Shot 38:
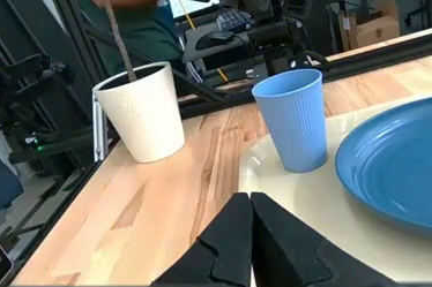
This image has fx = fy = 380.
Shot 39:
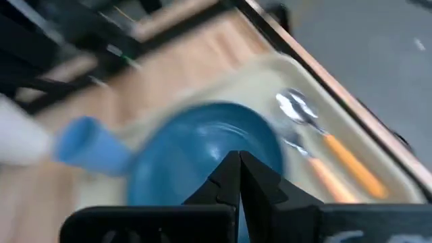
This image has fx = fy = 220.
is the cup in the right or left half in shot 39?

Left.

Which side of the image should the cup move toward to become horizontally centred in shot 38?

Left.

